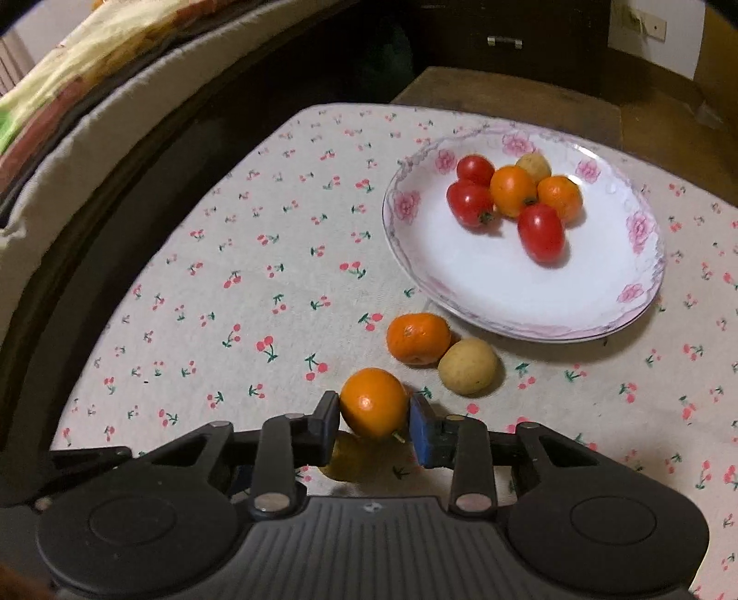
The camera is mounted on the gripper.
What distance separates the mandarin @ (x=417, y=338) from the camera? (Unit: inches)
6.7 inches.
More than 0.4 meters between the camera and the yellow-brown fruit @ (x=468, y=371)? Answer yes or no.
No.
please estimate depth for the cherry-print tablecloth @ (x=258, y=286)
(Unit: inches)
9.4 inches.
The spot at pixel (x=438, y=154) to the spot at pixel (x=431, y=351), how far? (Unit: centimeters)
15.5 centimeters.
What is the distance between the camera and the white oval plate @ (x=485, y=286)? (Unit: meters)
0.199 meters.
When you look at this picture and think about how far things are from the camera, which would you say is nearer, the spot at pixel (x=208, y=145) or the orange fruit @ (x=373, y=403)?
The orange fruit @ (x=373, y=403).
